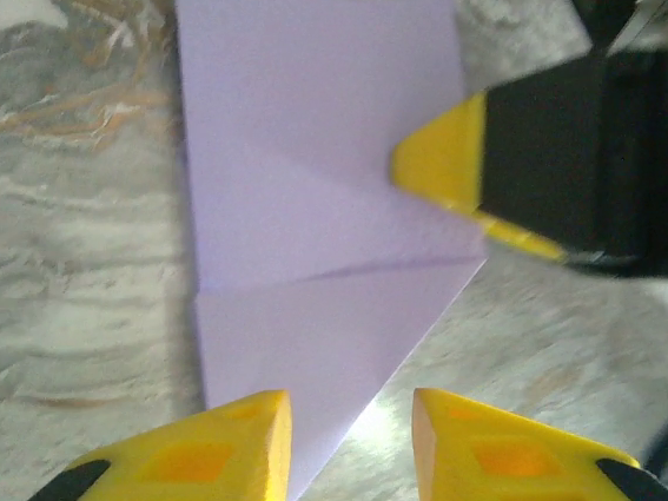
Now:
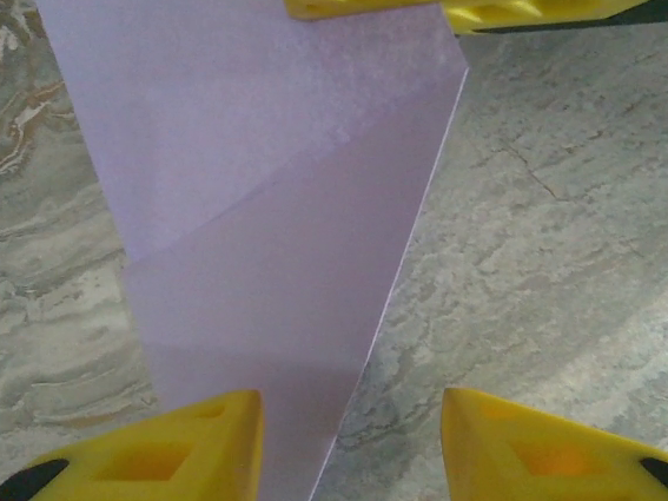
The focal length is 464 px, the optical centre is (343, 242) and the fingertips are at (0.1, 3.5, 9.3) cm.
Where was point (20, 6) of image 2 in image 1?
[147, 15]
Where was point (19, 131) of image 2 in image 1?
[104, 118]
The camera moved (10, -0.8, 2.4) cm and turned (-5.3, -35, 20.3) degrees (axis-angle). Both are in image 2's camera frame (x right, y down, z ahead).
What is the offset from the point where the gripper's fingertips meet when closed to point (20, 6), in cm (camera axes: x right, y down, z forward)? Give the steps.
Same point in image 1: (147, 15)
Lens distortion: small
Corrected for the turn = (147, 15) rotated by (5.3, 35, -20.3) degrees = (365, 16)
Shift in x = 365 - 20 = 345 px
Pixels from centre = 365 - 343 = 22 px
Depth = (focal length * move right - pixels from centre * move ahead) / shift = (464 * 10 - 22 * 2.4) / 345 = (4640 - 52.8) / 345 = 4587.2 / 345 = 13.3 cm
Right of the camera ~ -9.4 cm
Down from the camera ~ -6.9 cm
From the fingertips = (right, down, depth) - fingertips = (-9.4, -6.9, 13.3) - (0.1, 3.5, 9.3) = (-9.5, -10.4, 4.0) cm
Between the fingers? no
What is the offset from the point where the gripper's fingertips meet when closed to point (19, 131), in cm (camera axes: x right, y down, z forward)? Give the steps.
Same point in image 1: (104, 118)
Lens distortion: small
Corrected for the turn = (104, 118) rotated by (5.3, 35, -20.3) degrees = (367, 124)
Shift in x = 367 - 19 = 348 px
Pixels from centre = 367 - 343 = 24 px
Depth = (focal length * move right - pixels from centre * move ahead) / shift = (464 * 10 - 24 * 2.4) / 348 = (4640 - 57.6) / 348 = 4582.4 / 348 = 13.2 cm
Right of the camera ~ -9.4 cm
Down from the camera ~ -3.2 cm
From the fingertips = (right, down, depth) - fingertips = (-9.4, -3.2, 13.2) - (0.1, 3.5, 9.3) = (-9.5, -6.7, 3.9) cm
Between the fingers? no
